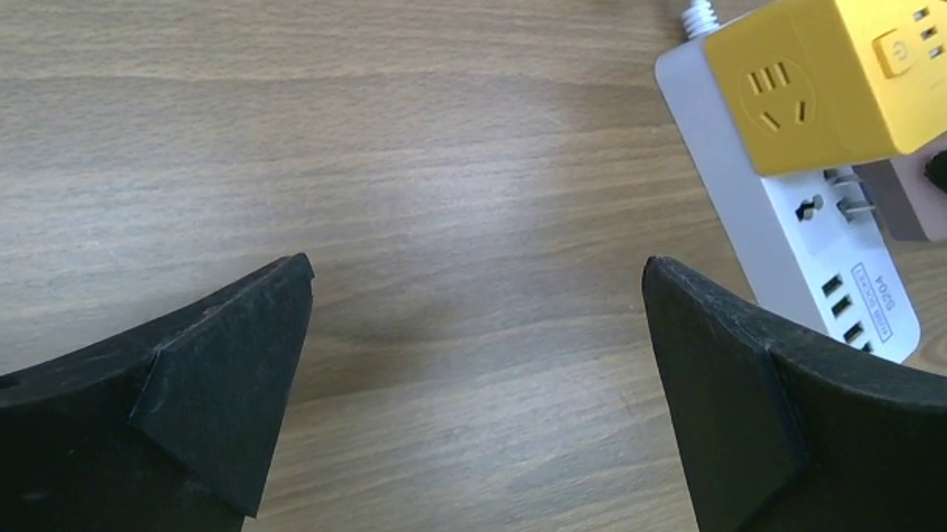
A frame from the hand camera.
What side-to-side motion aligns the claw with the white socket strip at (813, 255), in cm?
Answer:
right 12.9 centimetres
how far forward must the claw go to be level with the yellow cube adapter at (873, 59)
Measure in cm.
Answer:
6.1 centimetres
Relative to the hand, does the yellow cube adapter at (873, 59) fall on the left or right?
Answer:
right
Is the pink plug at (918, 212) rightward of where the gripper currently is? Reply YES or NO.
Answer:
YES
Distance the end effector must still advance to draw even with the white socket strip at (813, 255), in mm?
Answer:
51 millimetres
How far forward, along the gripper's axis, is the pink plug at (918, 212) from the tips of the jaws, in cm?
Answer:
4.6 centimetres
